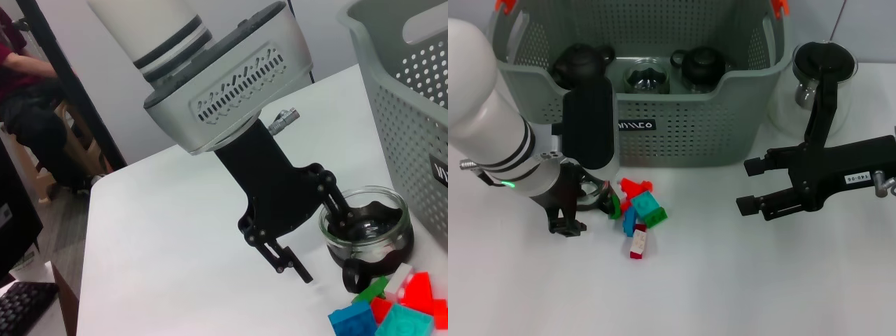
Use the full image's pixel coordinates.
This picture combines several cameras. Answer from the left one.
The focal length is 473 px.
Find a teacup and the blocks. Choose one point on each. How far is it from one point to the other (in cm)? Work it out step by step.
Teacup: at (367, 230), depth ≈ 44.0 cm
Blocks: at (394, 308), depth ≈ 36.4 cm
Difference in the image plane ≈ 4.6 cm
Depth difference = 44.0 - 36.4 = 7.6 cm
Distance = sqrt(difference in the image plane^2 + depth difference^2) = sqrt(4.6^2 + 7.6^2) = 8.9 cm
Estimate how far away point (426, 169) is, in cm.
35.5
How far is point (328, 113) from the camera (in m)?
0.679
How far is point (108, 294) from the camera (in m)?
0.514
